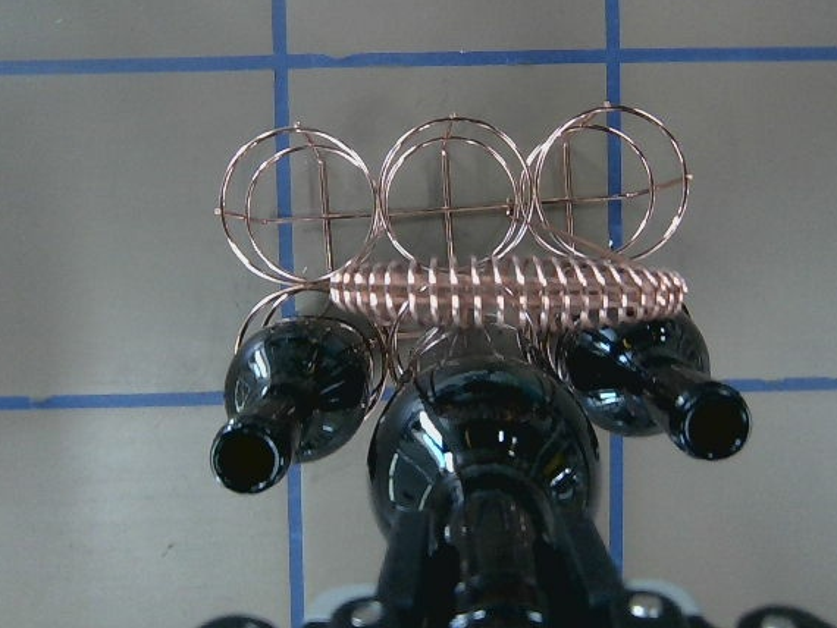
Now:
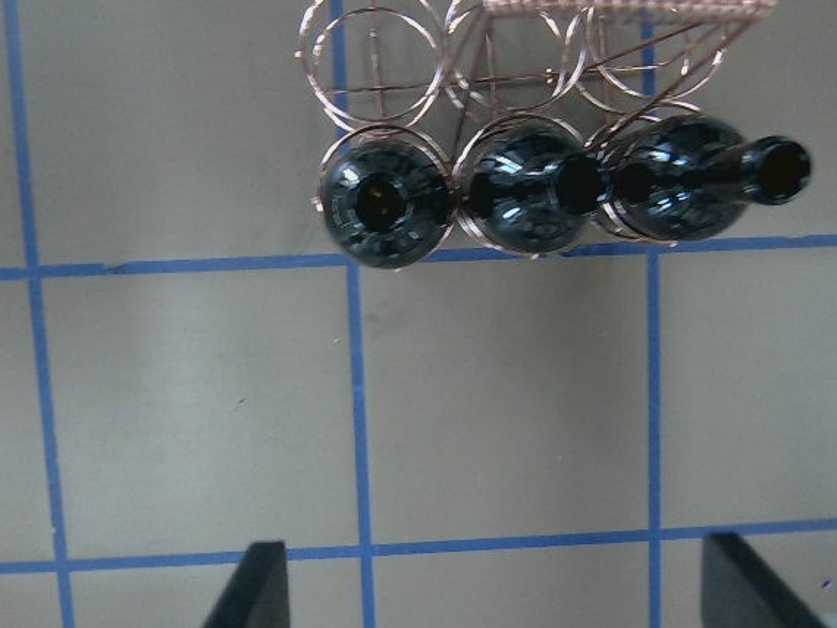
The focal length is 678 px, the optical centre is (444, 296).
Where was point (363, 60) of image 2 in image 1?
[309, 187]
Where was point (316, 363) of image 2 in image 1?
[252, 506]
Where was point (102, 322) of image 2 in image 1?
[25, 458]
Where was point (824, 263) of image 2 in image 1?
[805, 409]
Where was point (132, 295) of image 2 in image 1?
[58, 431]
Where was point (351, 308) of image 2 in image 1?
hidden
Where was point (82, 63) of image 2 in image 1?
[12, 187]
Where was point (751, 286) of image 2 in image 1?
hidden
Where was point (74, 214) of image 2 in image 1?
out of view
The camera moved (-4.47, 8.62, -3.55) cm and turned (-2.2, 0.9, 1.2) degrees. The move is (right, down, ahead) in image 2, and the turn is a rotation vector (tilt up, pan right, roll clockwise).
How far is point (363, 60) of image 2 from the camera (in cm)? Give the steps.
Same point in image 1: (309, 187)
Lens distortion: small
Corrected for the turn = (309, 187) rotated by (2.2, -0.9, -1.2) degrees = (294, 163)
Parallax in y = 163 − 60 = 103 px
Pixels from centre = 163 − 296 = -133 px
Depth = (focal length × move down − pixels from centre × move ahead) / parallax = (678 × 8.62 − (-133) × (-3.55)) / 103 = (5844.36 − 472.15) / 103 = 5372.21 / 103 = 52.2 cm
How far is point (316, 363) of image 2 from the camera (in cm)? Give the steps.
Same point in image 1: (252, 506)
Lens distortion: small
Corrected for the turn = (252, 506) rotated by (2.2, -0.9, -1.2) degrees = (247, 483)
Parallax in y = 483 − 363 = 120 px
Pixels from centre = 483 − 296 = 187 px
Depth = (focal length × move down − pixels from centre × move ahead) / parallax = (678 × 8.62 − 187 × (-3.55)) / 120 = (5844.36 − (-663.85)) / 120 = 6508.21 / 120 = 54.2 cm
